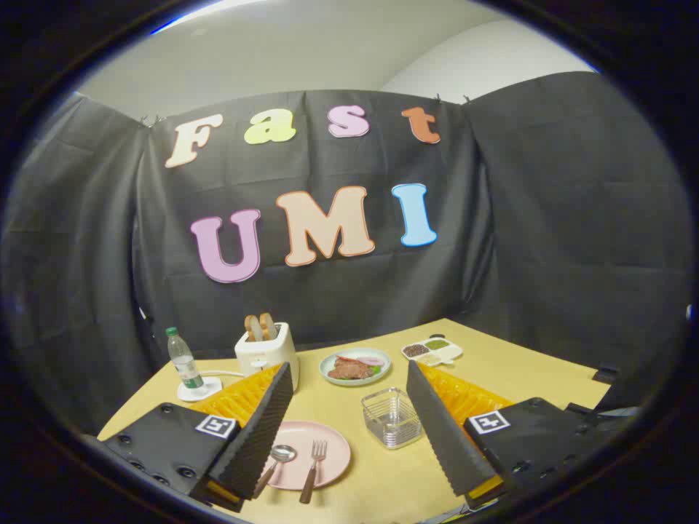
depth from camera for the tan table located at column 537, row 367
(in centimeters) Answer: 39.7 cm.
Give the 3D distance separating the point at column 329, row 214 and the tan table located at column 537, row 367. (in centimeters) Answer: 90.3 cm.
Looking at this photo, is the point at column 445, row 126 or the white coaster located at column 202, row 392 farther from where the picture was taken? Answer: The point at column 445, row 126.
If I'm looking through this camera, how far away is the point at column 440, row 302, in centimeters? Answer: 93.9 cm.
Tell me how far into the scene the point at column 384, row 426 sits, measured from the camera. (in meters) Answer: 0.283 m.
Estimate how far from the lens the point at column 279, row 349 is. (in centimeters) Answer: 48.9 cm.
